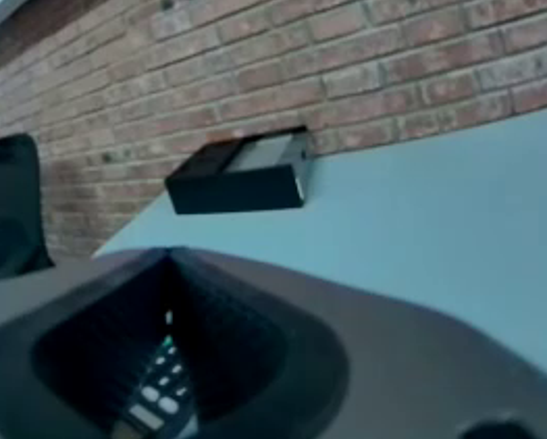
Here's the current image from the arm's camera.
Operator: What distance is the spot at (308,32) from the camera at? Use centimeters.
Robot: That's 54.7 cm.
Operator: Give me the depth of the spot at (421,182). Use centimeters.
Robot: Close to 49.7 cm.
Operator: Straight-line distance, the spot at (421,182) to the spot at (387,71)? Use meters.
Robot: roughly 0.225 m
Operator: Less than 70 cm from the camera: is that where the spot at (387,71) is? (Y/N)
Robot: Y
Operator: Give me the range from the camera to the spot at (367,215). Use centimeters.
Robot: Estimated at 47.4 cm.
